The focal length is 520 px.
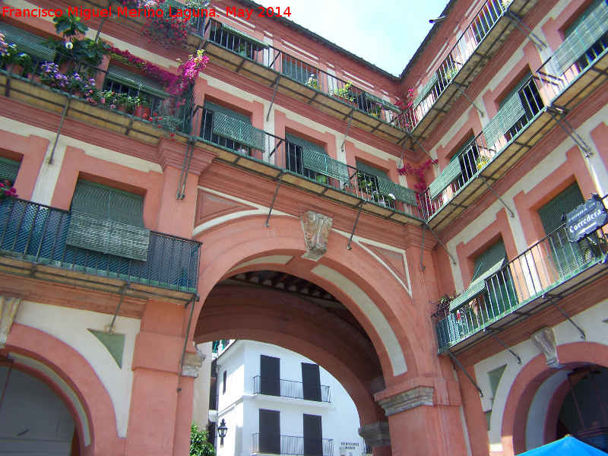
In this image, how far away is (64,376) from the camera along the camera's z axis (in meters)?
8.47

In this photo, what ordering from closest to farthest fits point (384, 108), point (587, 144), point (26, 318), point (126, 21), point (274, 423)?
point (26, 318), point (587, 144), point (126, 21), point (384, 108), point (274, 423)

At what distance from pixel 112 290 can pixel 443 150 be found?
10392mm

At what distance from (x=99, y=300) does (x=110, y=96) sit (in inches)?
173

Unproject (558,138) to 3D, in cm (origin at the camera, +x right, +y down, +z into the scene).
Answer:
(544, -190, 1105)

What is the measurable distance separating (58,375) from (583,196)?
10313 mm

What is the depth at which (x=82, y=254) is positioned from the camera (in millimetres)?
8742

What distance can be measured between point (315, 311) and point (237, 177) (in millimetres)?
6055

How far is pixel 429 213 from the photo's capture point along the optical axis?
48.4ft

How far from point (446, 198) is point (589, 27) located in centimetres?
550

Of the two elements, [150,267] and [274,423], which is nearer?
[150,267]

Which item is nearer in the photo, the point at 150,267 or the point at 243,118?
the point at 150,267

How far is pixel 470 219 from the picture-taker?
13.4 metres

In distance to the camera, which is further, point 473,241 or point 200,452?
point 200,452

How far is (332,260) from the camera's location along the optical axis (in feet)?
41.5

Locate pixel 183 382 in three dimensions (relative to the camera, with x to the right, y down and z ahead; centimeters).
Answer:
(-212, 272, 912)

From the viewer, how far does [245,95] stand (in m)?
14.0

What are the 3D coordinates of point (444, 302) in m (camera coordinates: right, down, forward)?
(3.58, 1.89, 13.22)

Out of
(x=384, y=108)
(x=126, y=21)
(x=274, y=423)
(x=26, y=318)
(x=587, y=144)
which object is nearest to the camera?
(x=26, y=318)

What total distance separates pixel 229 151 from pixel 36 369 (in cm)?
575

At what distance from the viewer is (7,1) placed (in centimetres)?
1175

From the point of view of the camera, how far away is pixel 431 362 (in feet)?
40.7

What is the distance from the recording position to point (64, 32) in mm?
10938
